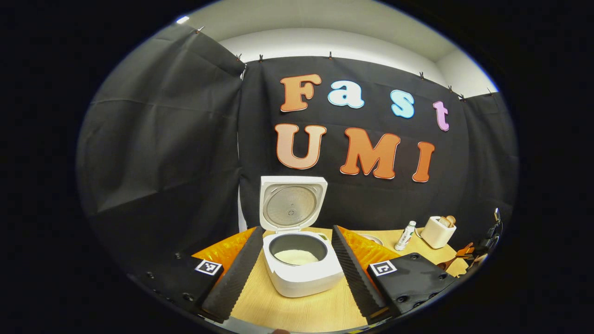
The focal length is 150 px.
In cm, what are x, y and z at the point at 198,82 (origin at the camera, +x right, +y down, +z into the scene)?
(-54.4, -52.5, 53.7)

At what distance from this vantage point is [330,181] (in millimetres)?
878

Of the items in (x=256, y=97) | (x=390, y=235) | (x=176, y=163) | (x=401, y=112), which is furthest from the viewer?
(x=256, y=97)

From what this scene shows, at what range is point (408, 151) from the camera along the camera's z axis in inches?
29.19

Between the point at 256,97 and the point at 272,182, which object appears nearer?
the point at 272,182

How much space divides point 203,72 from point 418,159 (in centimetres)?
144.5

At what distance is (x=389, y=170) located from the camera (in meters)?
0.783

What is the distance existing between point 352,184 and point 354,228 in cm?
35.1

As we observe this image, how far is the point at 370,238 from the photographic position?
24.70 inches

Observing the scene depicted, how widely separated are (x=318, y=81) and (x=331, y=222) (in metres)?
1.064

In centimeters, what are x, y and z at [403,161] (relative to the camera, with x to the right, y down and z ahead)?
(64.8, -4.4, 75.6)

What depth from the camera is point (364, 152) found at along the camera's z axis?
808 millimetres

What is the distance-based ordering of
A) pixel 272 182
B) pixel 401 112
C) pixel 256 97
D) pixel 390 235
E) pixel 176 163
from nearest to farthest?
1. pixel 272 182
2. pixel 176 163
3. pixel 390 235
4. pixel 401 112
5. pixel 256 97

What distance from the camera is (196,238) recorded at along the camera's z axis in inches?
23.35

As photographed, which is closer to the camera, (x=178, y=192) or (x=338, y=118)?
(x=178, y=192)

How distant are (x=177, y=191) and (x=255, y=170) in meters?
0.582

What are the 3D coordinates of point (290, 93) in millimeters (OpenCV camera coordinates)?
(-56, -566, 871)

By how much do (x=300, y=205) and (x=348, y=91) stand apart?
815mm

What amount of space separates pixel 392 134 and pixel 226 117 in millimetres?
1058

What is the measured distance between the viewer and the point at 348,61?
753mm

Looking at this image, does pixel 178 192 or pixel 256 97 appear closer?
pixel 178 192

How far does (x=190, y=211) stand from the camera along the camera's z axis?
0.582m

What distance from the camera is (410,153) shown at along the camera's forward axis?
2.422ft
